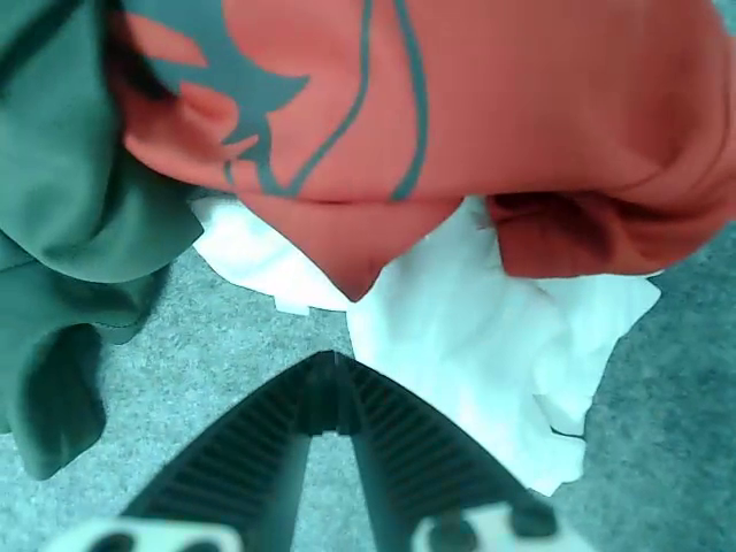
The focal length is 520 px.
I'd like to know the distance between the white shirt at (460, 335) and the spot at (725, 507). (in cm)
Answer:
18.5 cm.
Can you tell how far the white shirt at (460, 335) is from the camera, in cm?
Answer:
13.4 cm.
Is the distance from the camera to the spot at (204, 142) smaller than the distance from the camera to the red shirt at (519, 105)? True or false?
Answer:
False.
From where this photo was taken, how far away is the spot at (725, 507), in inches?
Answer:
9.0 in.
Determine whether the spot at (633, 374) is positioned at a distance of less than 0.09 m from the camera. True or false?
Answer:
False.
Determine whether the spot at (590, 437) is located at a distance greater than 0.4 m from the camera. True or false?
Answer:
False.
